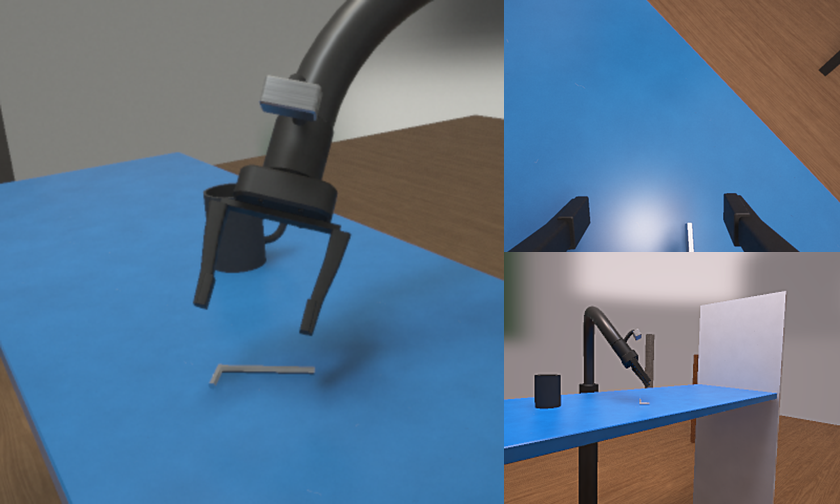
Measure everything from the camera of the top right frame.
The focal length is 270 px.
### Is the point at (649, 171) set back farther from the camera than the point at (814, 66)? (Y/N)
N

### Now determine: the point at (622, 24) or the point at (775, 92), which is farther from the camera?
the point at (775, 92)

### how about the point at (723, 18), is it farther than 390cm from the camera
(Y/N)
N

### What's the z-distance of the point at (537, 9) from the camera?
29.5cm

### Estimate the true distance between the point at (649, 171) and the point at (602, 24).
18.2cm

